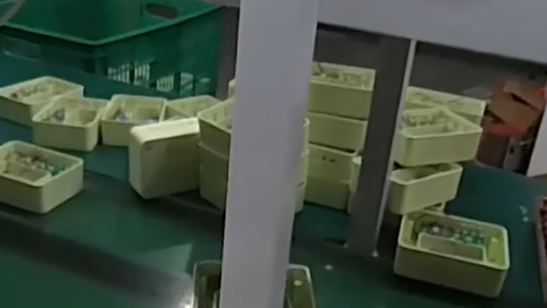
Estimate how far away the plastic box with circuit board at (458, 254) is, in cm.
90.1
